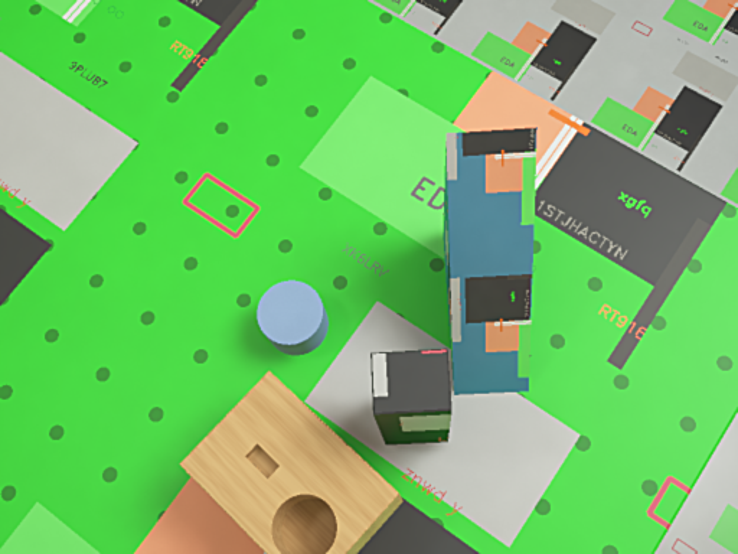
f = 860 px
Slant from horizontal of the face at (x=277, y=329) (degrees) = 1
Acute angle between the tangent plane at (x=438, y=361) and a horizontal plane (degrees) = 1
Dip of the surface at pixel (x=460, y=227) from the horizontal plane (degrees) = 52
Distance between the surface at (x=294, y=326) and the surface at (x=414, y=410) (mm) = 125
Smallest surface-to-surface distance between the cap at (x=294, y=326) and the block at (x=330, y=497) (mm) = 22
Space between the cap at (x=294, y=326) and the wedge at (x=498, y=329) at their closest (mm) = 73
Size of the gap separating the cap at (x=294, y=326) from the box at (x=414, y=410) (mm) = 49
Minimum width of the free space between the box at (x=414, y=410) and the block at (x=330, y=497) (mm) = 16
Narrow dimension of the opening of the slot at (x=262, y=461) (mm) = 9
